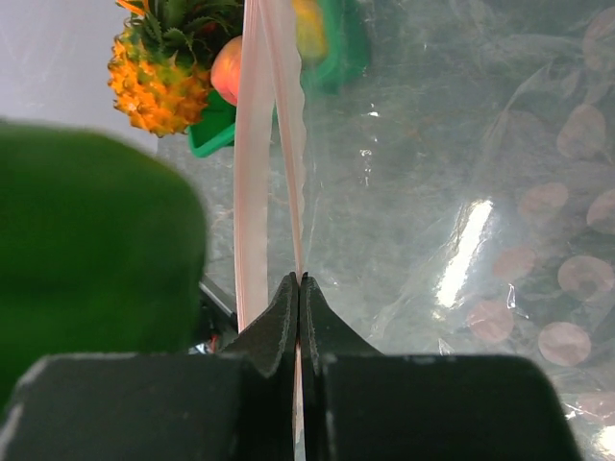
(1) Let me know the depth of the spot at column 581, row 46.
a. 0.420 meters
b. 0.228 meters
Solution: b
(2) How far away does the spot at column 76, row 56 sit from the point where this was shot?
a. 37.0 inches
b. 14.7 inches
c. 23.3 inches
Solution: c
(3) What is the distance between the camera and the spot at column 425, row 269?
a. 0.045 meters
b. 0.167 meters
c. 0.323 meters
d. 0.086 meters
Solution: c
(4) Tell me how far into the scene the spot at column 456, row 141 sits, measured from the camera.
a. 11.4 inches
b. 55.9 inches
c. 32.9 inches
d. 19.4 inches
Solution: a
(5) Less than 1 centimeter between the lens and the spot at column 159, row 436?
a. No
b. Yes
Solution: a
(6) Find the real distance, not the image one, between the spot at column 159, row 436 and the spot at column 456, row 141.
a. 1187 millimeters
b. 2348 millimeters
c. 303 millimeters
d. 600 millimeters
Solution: c
